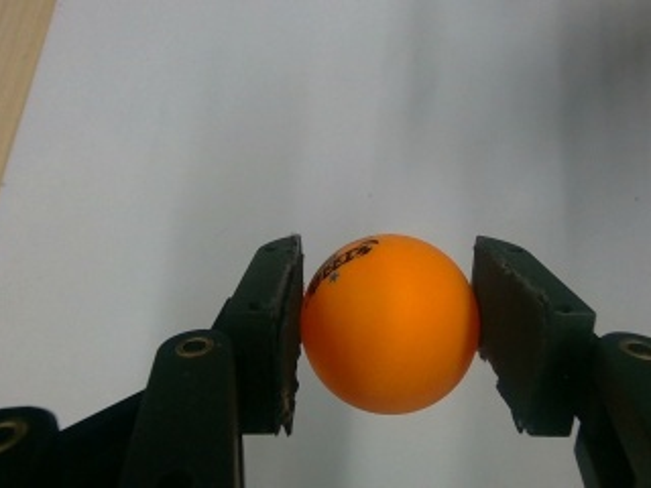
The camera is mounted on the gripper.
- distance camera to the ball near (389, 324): 7 centimeters
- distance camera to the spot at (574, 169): 23 centimeters
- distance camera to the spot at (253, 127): 27 centimeters
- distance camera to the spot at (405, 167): 24 centimeters
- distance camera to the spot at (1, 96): 35 centimeters
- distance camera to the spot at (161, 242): 26 centimeters
